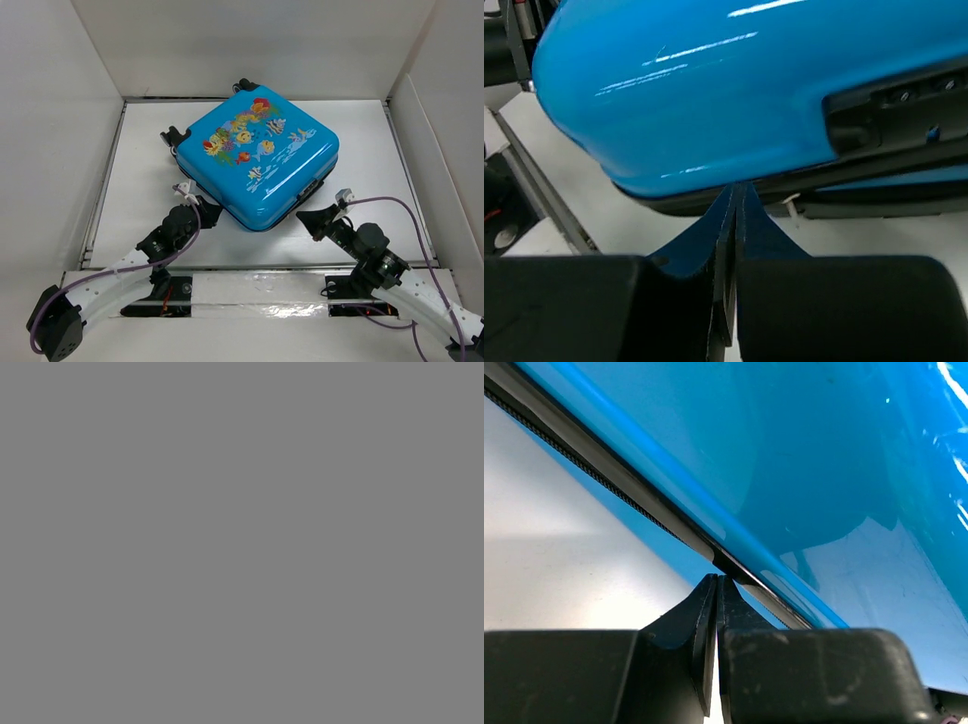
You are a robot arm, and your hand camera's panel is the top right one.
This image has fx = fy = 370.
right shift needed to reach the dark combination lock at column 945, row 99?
yep

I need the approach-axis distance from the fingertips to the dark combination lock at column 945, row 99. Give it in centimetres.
approx. 3.2 cm

